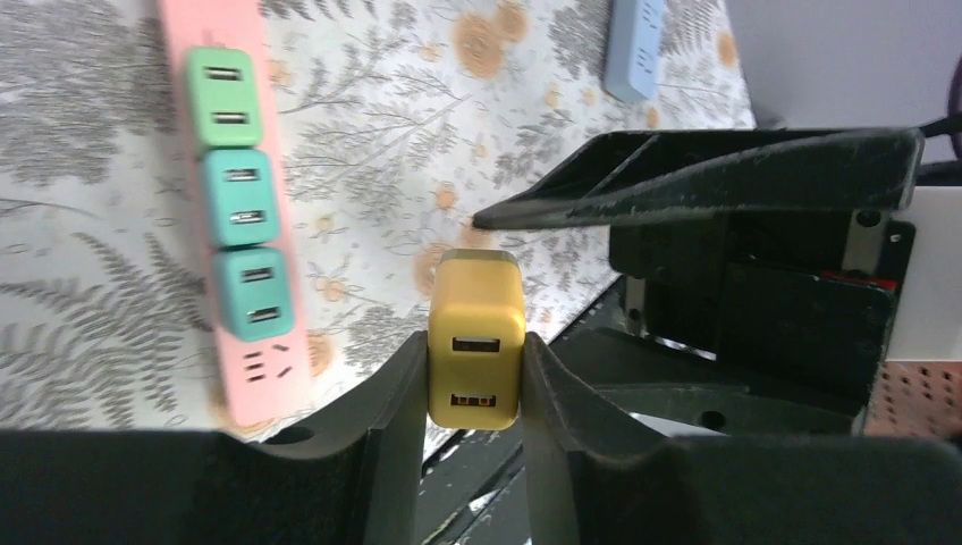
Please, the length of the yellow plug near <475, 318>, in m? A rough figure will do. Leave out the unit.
0.05

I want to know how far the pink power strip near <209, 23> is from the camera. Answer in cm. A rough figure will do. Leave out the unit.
24

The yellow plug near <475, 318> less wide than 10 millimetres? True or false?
false

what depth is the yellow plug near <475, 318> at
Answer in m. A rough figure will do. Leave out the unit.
0.13

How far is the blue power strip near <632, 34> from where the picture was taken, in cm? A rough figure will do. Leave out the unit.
42

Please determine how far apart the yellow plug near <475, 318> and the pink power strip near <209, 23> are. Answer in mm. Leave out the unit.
220

